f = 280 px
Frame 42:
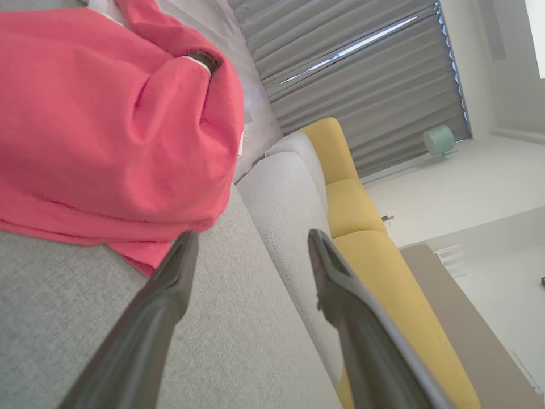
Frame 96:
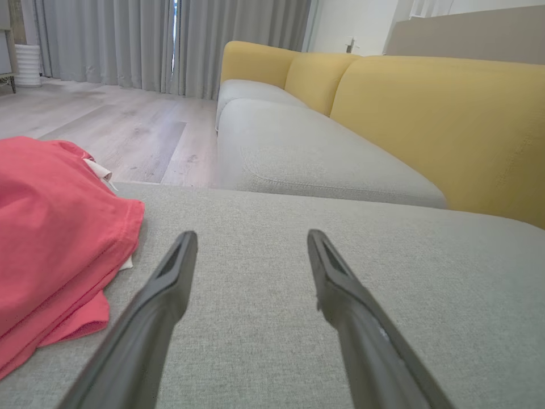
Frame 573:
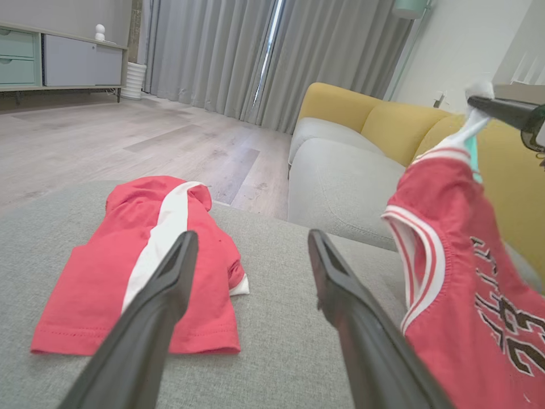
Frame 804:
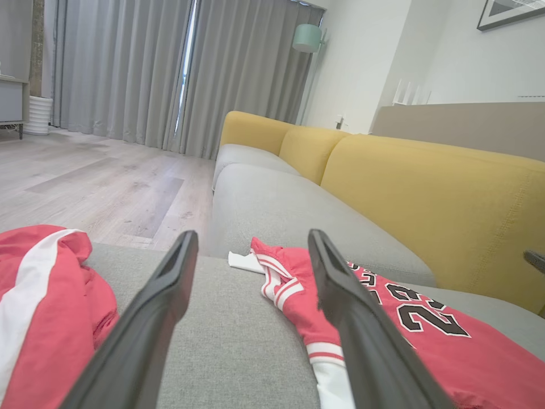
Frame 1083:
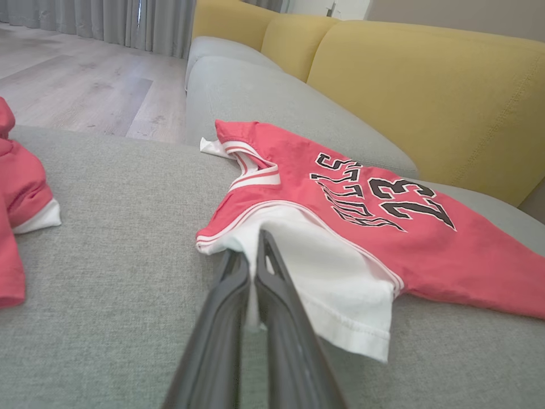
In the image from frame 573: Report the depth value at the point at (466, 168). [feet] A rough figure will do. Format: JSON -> {"estimate_ft": 1}
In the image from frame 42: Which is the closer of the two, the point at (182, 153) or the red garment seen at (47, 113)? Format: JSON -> {"estimate": "red garment seen at (47, 113)"}
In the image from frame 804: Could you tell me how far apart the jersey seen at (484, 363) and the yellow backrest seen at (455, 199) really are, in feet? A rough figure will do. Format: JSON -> {"estimate_ft": 2}
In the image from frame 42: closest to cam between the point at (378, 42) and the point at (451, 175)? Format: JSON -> {"estimate": "point at (451, 175)"}
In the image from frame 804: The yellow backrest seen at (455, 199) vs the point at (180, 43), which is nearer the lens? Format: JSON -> {"estimate": "yellow backrest seen at (455, 199)"}
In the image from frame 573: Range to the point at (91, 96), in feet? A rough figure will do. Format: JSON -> {"estimate_ft": 8}
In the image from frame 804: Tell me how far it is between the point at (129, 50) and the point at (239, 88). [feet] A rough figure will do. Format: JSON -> {"estimate_ft": 4}
